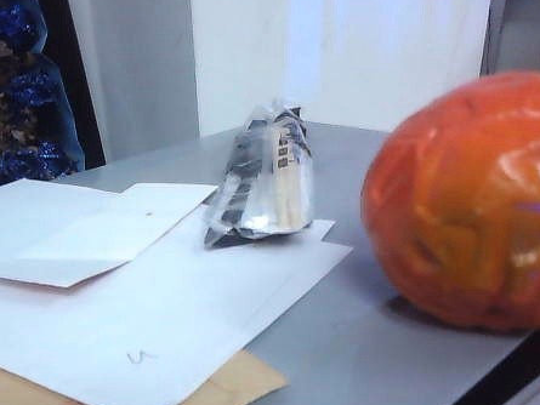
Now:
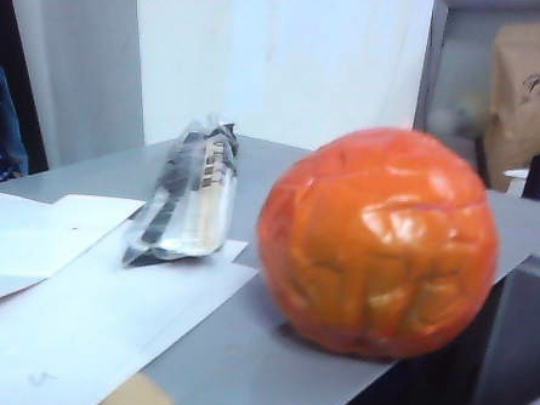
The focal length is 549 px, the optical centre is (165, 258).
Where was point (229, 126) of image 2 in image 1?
[296, 110]
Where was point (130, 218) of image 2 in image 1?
[204, 203]
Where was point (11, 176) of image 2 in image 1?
[70, 174]
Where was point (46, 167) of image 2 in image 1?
[104, 163]
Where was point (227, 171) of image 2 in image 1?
[302, 152]
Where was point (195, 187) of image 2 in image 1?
[271, 168]
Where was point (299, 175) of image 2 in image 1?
[417, 128]
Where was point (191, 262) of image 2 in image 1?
[277, 242]
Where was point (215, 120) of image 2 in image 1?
[280, 104]
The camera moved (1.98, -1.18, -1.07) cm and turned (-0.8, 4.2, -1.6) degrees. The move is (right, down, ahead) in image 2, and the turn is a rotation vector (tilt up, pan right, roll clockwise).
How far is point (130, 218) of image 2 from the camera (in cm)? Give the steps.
In image 1: (204, 203)
Lens distortion: small
With the camera's turn undone = (204, 203) rotated by (0.8, -4.2, 1.6) degrees = (165, 196)
Parallax in x = 165 − 130 = 35 px
Pixels from centre = 165 − 165 = 0 px
Depth = (focal length × move right − pixels from centre × move ahead) / parallax = (549 × 1.98 − 0 × (-1.07)) / 35 = (1087.02 − 0) / 35 = 1087.02 / 35 = 31.1 cm
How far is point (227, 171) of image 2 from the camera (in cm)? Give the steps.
In image 1: (302, 152)
Lens distortion: small
With the camera's turn undone = (302, 152) rotated by (0.8, -4.2, 1.6) degrees = (263, 149)
Parallax in x = 263 − 227 = 36 px
Pixels from centre = 263 − 165 = 98 px
Depth = (focal length × move right − pixels from centre × move ahead) / parallax = (549 × 1.98 − 98 × (-1.07)) / 36 = (1087.02 − (-104.86)) / 36 = 1191.88 / 36 = 33.1 cm
